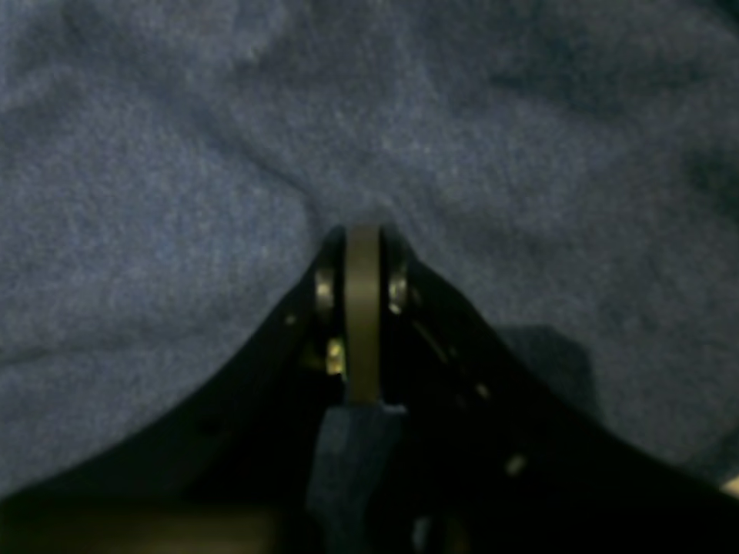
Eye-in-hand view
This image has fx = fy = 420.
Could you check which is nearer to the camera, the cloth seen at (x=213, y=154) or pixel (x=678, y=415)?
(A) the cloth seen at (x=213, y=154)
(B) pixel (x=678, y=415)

B

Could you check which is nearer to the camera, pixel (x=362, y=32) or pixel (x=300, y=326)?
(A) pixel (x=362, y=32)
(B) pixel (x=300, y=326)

B

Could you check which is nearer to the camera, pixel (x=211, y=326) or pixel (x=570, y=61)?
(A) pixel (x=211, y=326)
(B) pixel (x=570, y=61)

B

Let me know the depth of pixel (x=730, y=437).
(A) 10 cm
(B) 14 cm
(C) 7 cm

A

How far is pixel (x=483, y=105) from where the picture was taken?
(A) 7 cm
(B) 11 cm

B

